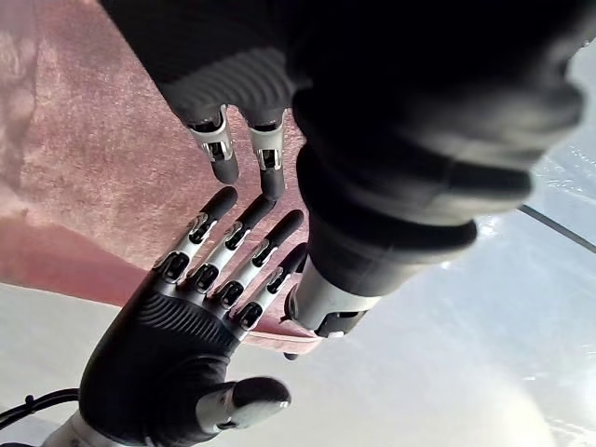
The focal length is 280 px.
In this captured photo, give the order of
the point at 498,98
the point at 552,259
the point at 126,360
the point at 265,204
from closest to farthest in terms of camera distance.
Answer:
the point at 498,98, the point at 126,360, the point at 265,204, the point at 552,259

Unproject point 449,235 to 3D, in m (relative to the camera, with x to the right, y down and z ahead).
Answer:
(0.035, 0.000, 0.068)

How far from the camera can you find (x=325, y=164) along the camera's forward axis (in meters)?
0.063

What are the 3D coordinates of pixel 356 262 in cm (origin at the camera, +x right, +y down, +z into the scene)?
(1.3, 0.7, 7.5)

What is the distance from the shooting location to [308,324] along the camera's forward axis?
0.115 meters

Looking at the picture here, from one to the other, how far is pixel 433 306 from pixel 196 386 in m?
0.300

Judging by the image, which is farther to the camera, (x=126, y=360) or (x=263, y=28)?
(x=126, y=360)

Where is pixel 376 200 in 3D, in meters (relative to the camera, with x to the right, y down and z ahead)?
(0.016, -0.008, 0.061)

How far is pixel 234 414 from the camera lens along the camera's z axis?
104mm

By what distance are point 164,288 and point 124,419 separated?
0.194 feet

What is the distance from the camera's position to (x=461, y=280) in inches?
12.62

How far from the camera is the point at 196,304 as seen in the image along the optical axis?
0.151 meters

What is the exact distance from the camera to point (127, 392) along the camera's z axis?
5.04 inches

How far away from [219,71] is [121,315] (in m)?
0.126

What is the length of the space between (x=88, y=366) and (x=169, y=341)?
37 mm

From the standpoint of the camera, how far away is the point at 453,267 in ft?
1.002

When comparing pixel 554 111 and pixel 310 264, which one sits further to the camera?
pixel 310 264

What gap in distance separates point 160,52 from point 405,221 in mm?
74

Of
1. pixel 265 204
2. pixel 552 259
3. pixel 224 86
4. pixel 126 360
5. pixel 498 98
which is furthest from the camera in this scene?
pixel 552 259

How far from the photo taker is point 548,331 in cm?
33.1

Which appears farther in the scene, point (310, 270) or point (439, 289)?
point (439, 289)

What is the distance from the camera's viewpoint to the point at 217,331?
6.03 inches
